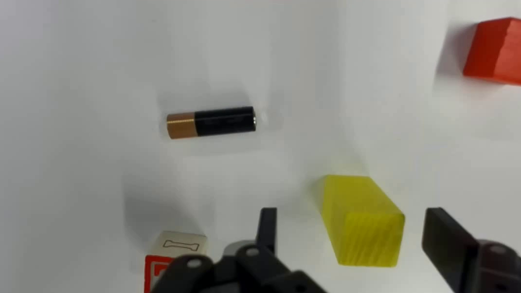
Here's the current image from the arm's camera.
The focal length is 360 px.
The 3D distance between the yellow block at <369, 233> and the battery at <211, 122> comes to 3.8 inches.
Measured end to end, the battery at <211, 122> is approximately 1.8 inches.
For the battery at <211, 122>, the width is 0.5 inches.
The yellow block at <369, 233> lies at roughly 6.2 inches from the camera.
From the lens, the battery at <211, 122> is about 7.4 inches away.
